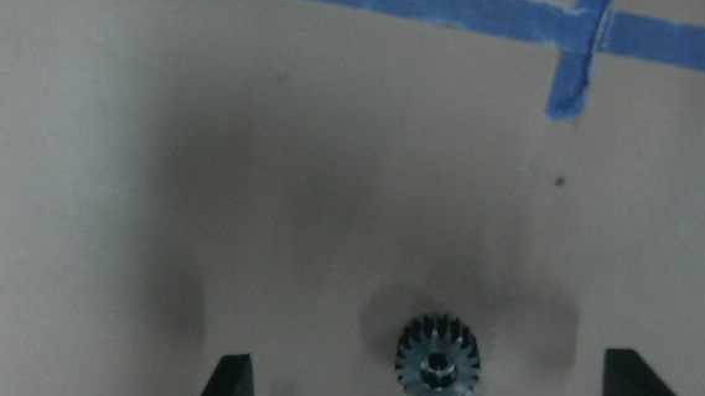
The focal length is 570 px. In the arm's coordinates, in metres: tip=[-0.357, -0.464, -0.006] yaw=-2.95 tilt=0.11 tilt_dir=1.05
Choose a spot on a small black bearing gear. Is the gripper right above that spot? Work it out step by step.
Small black bearing gear: pixel (439, 363)
Where the gripper would land: (424, 363)
Offset right in the image: about 0.004 m
Offset up in the image: about 0.006 m
Image right, in the arm's axes = (cos(yaw), sin(yaw)) = (cos(-2.95), sin(-2.95)) = (-0.982, -0.190)
Image up, in the arm's axes = (-sin(yaw), cos(yaw)) = (0.190, -0.982)
Move = offset right * image right + offset up * image up = 0.004 * (-0.982, -0.190) + 0.006 * (0.190, -0.982) = (-0.003, -0.007) m
New position = tip + move = (-0.357, -0.464) + (-0.003, -0.007) = (-0.360, -0.471) m
Distance to move = sqrt((-0.003)^2 + (-0.007)^2) = 0.008 m
Lined up (within 0.02 m)? 0.008 < 0.02, so yes
